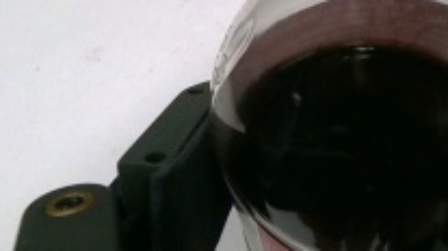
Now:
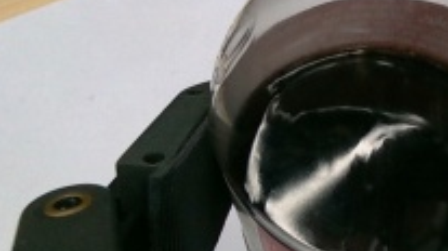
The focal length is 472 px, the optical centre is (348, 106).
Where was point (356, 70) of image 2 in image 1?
moved
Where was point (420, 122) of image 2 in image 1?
moved
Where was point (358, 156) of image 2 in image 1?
moved
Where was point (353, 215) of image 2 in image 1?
moved
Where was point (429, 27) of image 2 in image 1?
moved
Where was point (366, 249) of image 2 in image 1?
moved
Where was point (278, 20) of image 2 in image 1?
moved
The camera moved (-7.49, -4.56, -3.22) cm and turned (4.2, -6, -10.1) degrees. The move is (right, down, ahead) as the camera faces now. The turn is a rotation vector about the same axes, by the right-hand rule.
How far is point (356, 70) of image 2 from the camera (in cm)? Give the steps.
Match in image 1: it moved, so can't triangulate
Depth ≈ 6.7 cm
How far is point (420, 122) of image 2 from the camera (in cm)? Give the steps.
Match in image 1: it moved, so can't triangulate
Depth ≈ 6.7 cm
